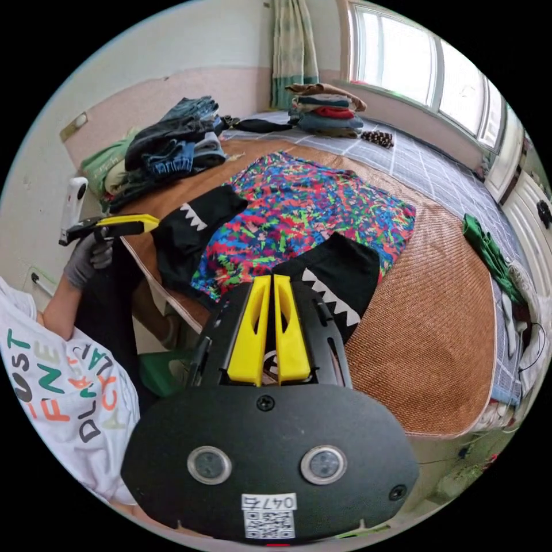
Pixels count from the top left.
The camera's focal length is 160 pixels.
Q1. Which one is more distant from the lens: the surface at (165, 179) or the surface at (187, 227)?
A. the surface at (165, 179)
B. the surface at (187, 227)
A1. A

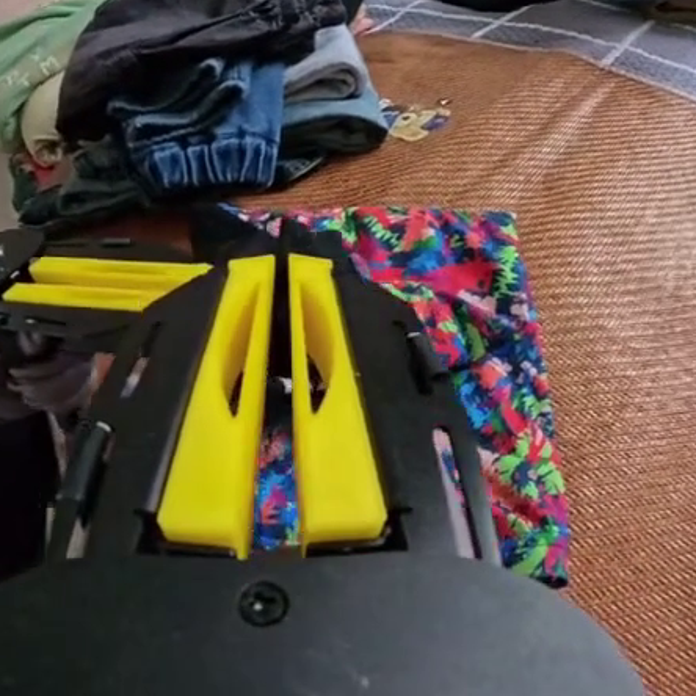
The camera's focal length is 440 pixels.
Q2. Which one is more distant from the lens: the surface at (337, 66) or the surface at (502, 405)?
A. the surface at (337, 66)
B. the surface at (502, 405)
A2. A

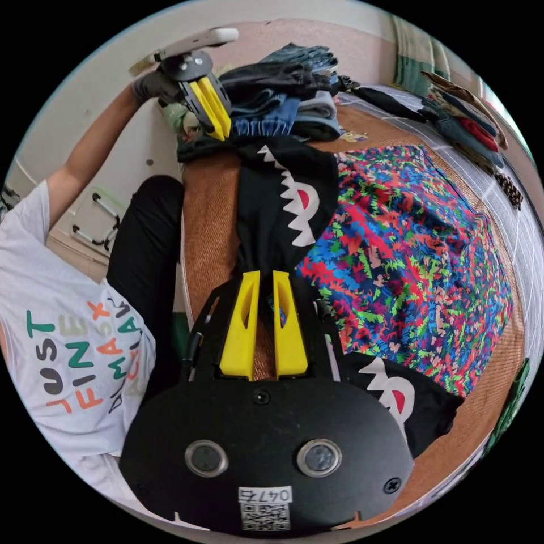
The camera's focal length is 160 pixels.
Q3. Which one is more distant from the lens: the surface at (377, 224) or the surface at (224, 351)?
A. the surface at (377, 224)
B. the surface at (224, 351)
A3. A

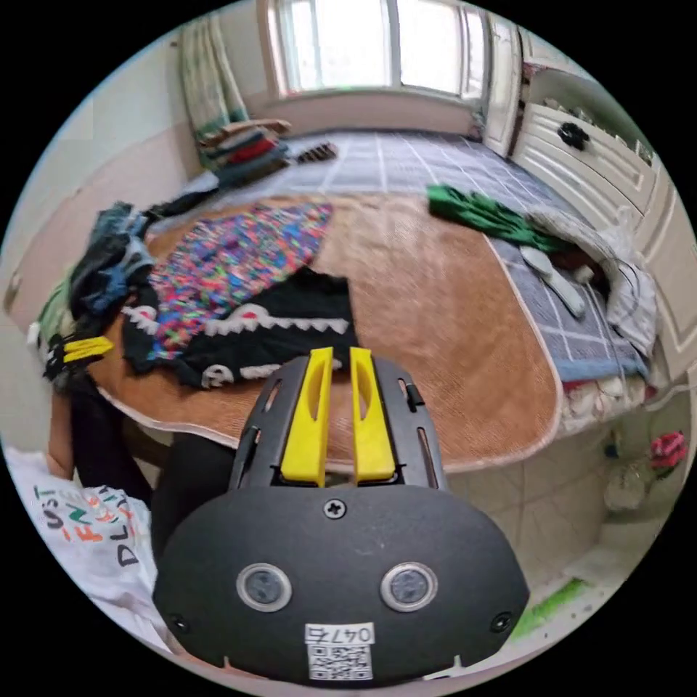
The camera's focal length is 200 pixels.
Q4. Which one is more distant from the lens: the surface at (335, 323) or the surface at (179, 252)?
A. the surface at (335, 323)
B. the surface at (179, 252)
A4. B

